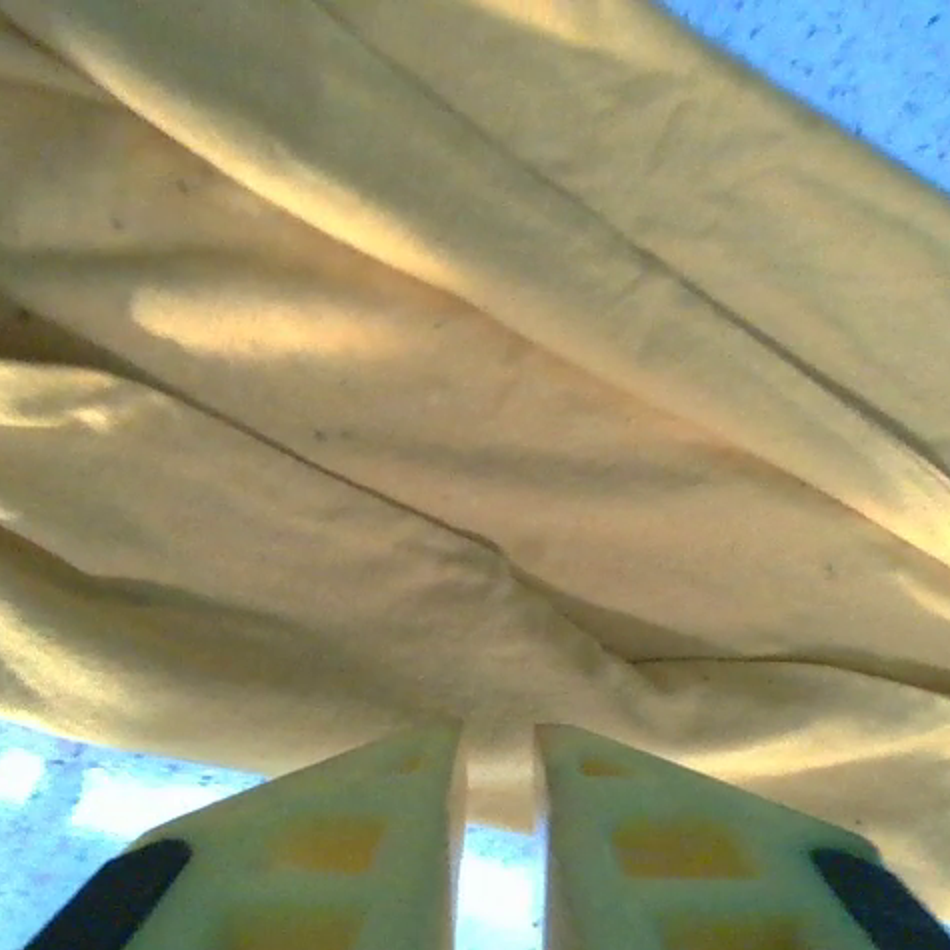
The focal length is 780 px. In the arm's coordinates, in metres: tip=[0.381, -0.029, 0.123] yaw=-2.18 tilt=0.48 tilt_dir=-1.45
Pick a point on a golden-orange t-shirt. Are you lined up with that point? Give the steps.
Golden-orange t-shirt: pixel (509, 401)
Going straight down, the gripper lands at: (343, 550)
Offset right in the image ≈ 0.044 m
Offset up in the image ≈ 0.037 m
Image right, in the arm's axes = (cos(yaw), sin(yaw)) = (cos(-2.18), sin(-2.18)) = (-0.572, -0.820)
Image up, in the arm's axes = (-sin(yaw), cos(yaw)) = (0.820, -0.572)
Move = offset right * image right + offset up * image up = 0.044 * (-0.572, -0.820) + 0.037 * (0.820, -0.572) = (0.005, -0.057) m
Target = tip + move = (0.381, -0.029) + (0.005, -0.057) = (0.386, -0.086) m
Distance to move = sqrt(0.005^2 + (-0.057)^2) = 0.057 m
Lined up (within 0.02 m)? 0.057 >= 0.02, so no
